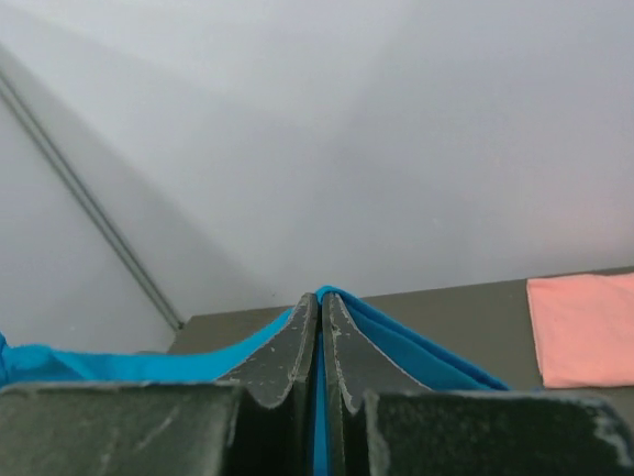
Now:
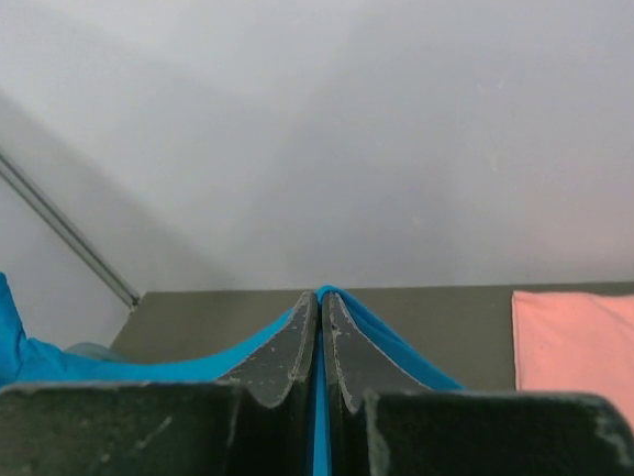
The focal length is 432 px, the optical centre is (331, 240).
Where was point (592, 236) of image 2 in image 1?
[590, 223]
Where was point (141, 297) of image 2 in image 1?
[186, 321]
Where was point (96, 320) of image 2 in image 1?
[146, 340]
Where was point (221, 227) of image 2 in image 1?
[264, 242]
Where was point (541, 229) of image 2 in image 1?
[544, 219]
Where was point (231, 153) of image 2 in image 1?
[276, 170]
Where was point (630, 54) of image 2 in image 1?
[590, 60]
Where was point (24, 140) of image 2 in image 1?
[104, 173]
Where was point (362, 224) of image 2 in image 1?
[388, 229]
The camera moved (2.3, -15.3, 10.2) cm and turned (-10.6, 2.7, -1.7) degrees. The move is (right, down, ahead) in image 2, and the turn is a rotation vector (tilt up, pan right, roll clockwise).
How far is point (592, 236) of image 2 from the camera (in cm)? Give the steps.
Same point in image 1: (590, 223)
Lens distortion: small
Without the rotation = (590, 223) rotated by (10.6, -2.7, 1.7) degrees = (570, 150)
Parallax in y = 150 − 236 = -86 px
Pixels from centre = 150 − 240 = -90 px
Depth = (focal length × move down − pixels from centre × move ahead) / parallax = (432 × (-15.3) − (-90) × 10.2) / (-86) = (-6609.6 − (-918)) / (-86) = -5691.6 / (-86) = 66.2 cm
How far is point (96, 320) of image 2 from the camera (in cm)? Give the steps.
Same point in image 1: (146, 340)
Lens distortion: small
Without the rotation = (146, 340) rotated by (10.6, -2.7, 1.7) degrees = (124, 254)
Parallax in y = 254 − 320 = -66 px
Pixels from centre = 254 − 240 = 14 px
Depth = (focal length × move down − pixels from centre × move ahead) / parallax = (432 × (-15.3) − 14 × 10.2) / (-66) = (-6609.6 − 142.8) / (-66) = -6752.4 / (-66) = 102.3 cm
